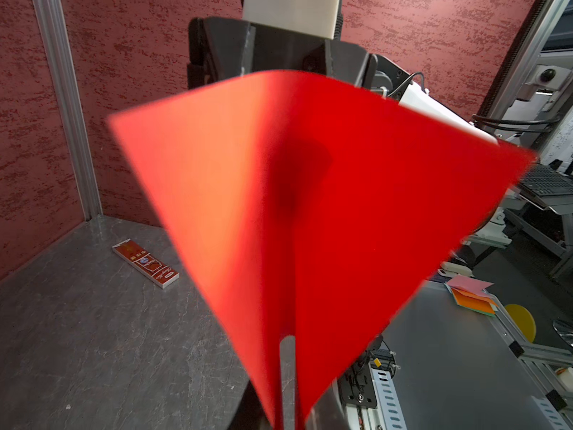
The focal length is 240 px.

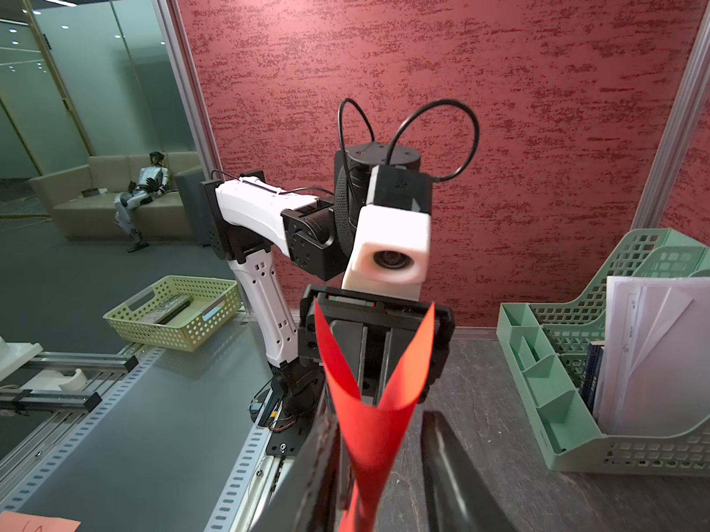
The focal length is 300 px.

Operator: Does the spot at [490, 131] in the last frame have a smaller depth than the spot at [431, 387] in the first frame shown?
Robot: no
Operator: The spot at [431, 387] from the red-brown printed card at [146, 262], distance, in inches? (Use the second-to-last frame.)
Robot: 28.2
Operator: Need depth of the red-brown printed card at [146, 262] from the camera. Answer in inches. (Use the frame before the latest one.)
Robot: 24.6
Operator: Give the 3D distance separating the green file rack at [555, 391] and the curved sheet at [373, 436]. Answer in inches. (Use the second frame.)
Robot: 26.0
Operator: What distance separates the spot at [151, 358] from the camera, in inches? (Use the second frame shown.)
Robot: 32.5
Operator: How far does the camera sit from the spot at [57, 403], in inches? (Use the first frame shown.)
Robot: 14.9
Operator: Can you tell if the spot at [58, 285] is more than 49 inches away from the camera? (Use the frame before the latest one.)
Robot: no
